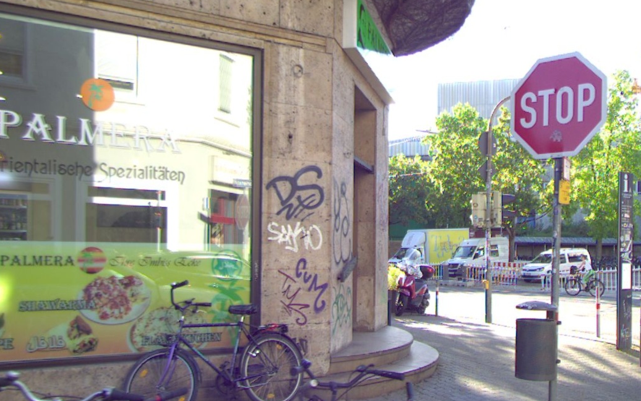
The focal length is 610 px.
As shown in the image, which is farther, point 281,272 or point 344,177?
point 344,177

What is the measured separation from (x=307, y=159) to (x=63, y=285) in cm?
245

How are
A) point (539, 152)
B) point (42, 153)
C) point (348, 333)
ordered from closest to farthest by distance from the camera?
point (539, 152)
point (348, 333)
point (42, 153)

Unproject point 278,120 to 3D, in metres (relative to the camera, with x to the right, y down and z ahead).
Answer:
(-0.39, -0.73, 5.98)

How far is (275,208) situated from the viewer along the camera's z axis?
5.90m

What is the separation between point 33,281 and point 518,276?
107 ft

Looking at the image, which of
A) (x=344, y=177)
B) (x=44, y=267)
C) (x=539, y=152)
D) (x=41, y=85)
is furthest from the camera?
(x=41, y=85)

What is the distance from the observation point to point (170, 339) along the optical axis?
16.9 feet

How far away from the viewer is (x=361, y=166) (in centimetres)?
830

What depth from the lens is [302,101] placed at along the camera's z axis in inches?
240

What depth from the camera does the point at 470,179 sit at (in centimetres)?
3842

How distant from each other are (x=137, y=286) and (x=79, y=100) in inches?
61.2

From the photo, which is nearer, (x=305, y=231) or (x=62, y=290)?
(x=62, y=290)

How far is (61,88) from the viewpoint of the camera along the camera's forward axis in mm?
7348

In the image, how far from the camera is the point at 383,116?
9.14m

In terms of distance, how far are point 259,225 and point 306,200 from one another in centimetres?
54

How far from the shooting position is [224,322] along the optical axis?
547 cm

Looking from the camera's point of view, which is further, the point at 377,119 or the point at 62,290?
the point at 377,119

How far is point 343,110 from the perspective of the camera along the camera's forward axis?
22.3 ft

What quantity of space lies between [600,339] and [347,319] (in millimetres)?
5558

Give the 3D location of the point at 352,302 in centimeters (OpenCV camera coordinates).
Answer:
(44, 134, 818)

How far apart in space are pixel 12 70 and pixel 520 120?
5184 millimetres

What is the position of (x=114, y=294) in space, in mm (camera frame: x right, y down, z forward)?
(-1748, 783, 5317)
